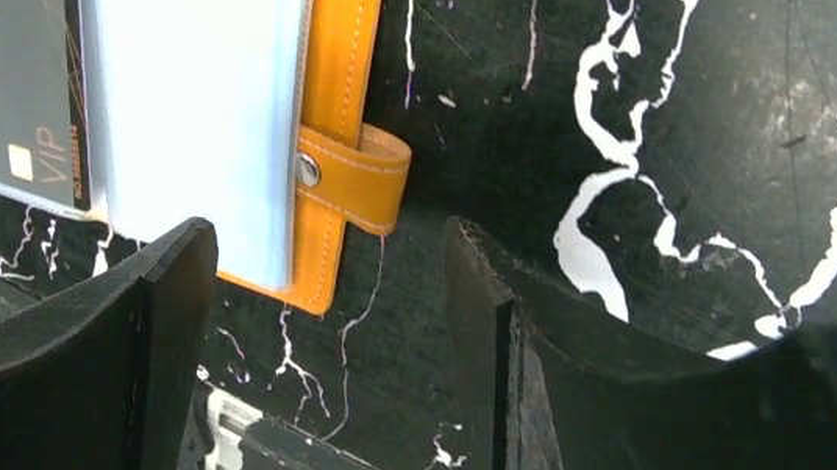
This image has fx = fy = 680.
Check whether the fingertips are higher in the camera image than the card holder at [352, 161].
no

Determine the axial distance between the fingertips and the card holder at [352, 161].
2.7 centimeters

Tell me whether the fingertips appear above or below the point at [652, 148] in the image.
below

